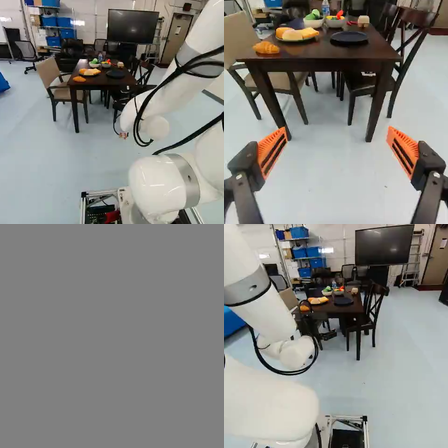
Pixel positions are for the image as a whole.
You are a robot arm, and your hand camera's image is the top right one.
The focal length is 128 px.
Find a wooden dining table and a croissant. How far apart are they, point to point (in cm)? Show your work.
Wooden dining table: pixel (320, 65), depth ≈ 62.5 cm
Croissant: pixel (267, 48), depth ≈ 62.3 cm
Difference across the image ≈ 27.7 cm
Depth difference = 62.5 - 62.3 = 0.2 cm
Distance = sqrt(difference across the image^2 + depth difference^2) = sqrt(27.7^2 + 0.2^2) = 27.7 cm
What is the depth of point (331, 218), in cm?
71.5
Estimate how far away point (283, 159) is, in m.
0.97
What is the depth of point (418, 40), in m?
0.82
